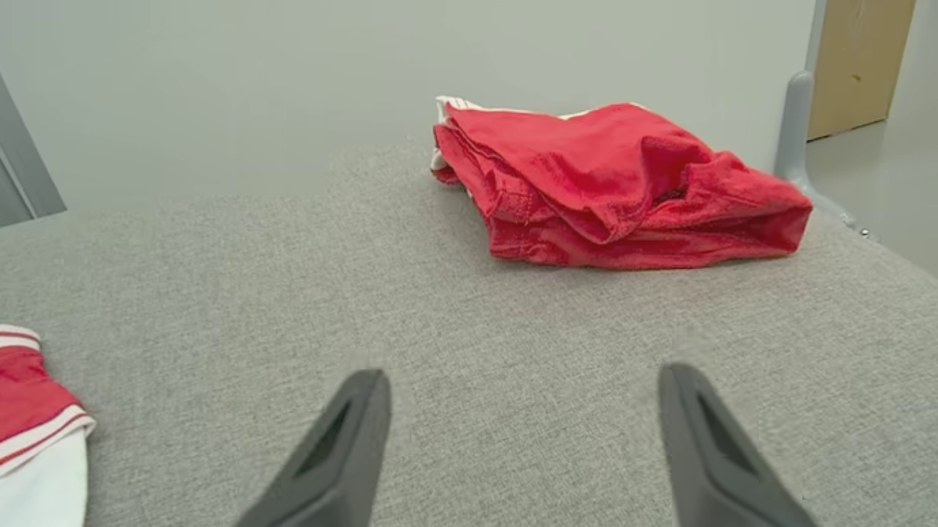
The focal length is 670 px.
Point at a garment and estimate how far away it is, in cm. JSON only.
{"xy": [603, 189], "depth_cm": 30.4}
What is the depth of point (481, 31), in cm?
76.7
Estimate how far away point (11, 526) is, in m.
0.205
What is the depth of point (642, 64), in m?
0.857
